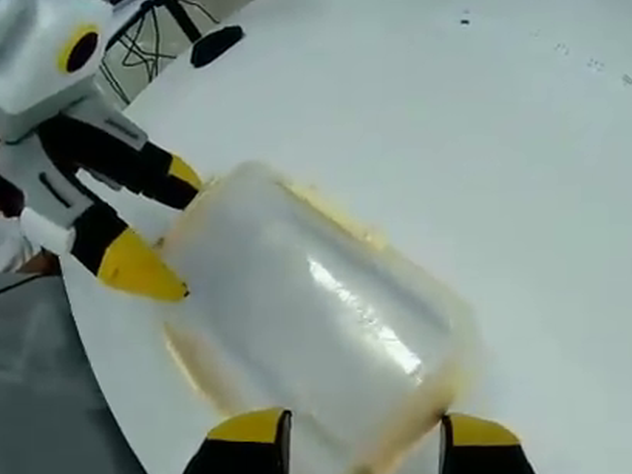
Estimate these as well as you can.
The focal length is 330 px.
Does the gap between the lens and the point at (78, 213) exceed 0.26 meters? no
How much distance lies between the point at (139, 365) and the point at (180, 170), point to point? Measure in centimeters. 18.5 centimeters
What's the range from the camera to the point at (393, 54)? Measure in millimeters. 315 millimeters
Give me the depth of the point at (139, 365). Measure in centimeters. 25.6 centimeters
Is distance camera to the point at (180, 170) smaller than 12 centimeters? no
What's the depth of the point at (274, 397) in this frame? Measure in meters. 0.193 meters
